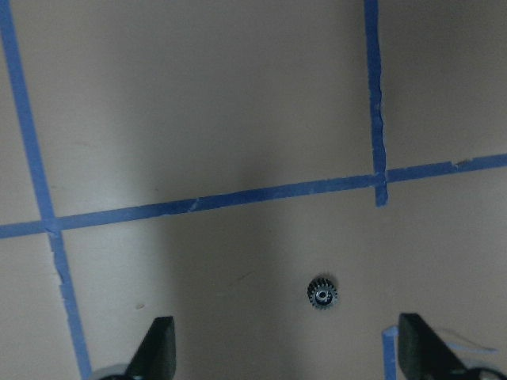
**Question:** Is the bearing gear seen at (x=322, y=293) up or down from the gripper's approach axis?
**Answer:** Down

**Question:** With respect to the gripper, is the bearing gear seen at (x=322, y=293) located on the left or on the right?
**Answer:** Right

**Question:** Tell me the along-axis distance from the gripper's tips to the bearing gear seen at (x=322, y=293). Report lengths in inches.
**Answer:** About 4.9 in

